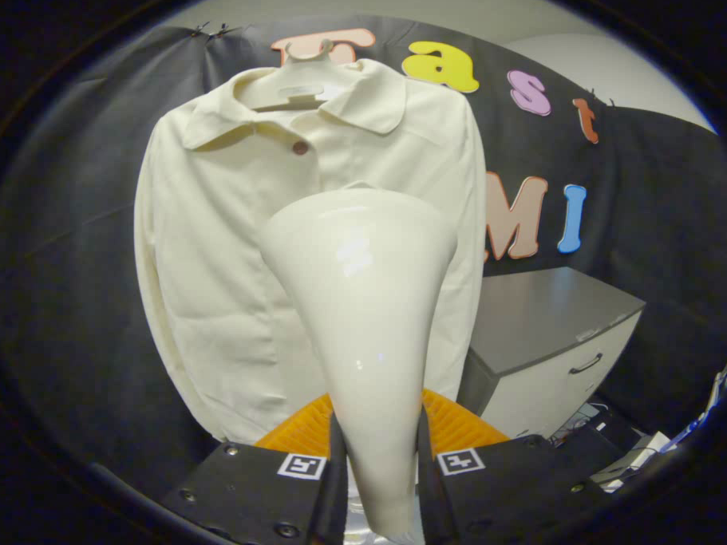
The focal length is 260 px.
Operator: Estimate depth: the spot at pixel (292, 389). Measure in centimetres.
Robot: 27.5
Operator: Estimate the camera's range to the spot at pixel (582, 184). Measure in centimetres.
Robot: 69.3
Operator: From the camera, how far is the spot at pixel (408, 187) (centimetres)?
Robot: 24.1
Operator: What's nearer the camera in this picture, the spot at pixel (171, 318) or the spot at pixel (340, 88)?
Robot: spot at pixel (340, 88)
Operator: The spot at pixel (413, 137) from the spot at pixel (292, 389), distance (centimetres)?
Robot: 34.5
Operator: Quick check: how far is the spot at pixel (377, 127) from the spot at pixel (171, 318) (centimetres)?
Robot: 32.4
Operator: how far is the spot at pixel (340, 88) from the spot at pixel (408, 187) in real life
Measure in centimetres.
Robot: 14.3
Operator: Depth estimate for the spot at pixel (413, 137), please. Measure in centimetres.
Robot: 22.8
